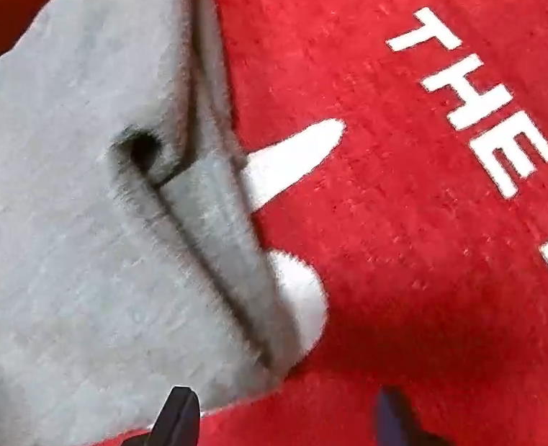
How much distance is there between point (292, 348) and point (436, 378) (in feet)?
0.198

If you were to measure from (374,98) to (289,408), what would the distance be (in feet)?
0.469

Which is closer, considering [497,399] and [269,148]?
[497,399]

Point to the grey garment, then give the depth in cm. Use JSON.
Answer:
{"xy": [65, 264], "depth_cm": 18.9}

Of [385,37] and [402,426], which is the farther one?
[385,37]

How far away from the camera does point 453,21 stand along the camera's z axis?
188mm

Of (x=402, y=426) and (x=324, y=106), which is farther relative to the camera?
(x=324, y=106)

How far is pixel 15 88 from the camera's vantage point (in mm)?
237

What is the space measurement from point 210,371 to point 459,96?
15.6 centimetres

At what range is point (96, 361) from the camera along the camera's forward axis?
0.581 feet

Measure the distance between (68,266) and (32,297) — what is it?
1.20 inches

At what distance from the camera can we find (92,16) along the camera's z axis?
8.43 inches

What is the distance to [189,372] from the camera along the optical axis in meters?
0.163

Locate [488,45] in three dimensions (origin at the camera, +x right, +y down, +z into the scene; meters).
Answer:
(0.099, -0.087, 0.180)

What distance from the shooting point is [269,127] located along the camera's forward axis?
0.207m

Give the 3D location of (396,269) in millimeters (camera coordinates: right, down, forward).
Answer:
(49, 18, 174)

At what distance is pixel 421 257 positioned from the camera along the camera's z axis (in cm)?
17.2

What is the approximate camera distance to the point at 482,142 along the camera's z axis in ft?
0.566
